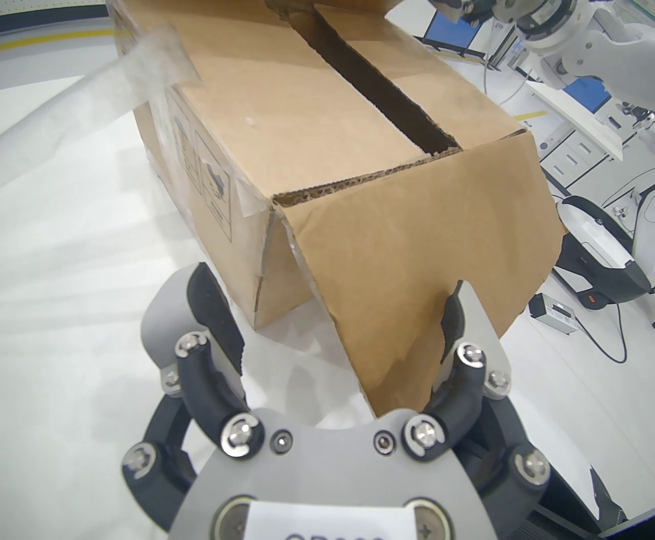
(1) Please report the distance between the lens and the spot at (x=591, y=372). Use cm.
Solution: Around 113.8 centimeters.
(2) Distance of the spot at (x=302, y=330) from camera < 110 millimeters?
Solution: No.
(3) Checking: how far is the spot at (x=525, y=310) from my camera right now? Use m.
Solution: Around 1.233 meters.
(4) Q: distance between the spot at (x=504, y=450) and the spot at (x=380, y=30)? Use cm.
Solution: Around 37.2 centimeters.
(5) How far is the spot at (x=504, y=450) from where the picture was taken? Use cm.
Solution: Around 6.2 centimeters.
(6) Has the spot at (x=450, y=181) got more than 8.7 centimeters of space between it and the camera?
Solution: Yes.
